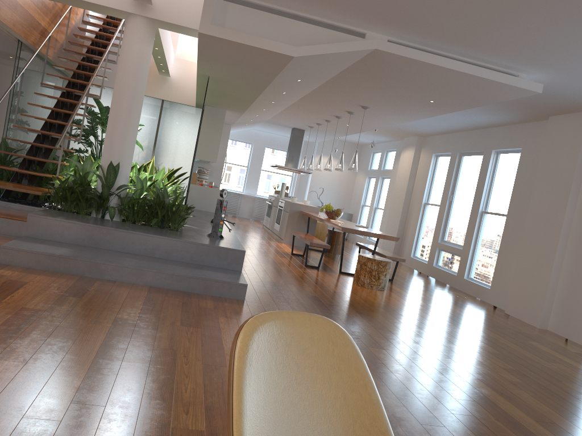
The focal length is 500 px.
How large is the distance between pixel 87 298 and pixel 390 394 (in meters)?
2.25

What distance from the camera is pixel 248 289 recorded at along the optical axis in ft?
16.7

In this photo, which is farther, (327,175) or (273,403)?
(327,175)

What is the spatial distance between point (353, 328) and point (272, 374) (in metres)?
3.18

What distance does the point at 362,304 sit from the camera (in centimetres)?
554

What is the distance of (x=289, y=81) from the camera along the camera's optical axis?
19.8ft

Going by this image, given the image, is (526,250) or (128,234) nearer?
(128,234)

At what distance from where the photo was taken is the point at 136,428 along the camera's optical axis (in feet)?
6.76

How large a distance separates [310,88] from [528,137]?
10.6ft

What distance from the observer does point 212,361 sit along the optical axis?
116 inches

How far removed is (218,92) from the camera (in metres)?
7.46

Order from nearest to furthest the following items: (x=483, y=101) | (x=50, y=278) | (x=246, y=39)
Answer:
(x=50, y=278) < (x=246, y=39) < (x=483, y=101)

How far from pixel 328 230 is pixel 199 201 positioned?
2.58 metres

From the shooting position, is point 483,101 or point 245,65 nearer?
point 245,65

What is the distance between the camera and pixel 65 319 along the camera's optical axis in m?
3.17

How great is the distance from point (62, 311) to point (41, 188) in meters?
2.95

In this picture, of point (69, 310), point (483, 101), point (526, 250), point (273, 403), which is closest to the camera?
point (273, 403)

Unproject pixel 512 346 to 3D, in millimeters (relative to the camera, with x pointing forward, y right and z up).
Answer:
(4948, 2179, -1258)

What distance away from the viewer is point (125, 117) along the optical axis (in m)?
5.43

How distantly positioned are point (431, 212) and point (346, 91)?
401cm

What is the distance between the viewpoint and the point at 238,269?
518 centimetres

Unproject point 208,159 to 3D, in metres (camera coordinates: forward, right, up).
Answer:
(9.26, -1.51, 1.07)

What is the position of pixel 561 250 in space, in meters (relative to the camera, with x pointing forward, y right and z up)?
(6.16, 3.30, -0.39)
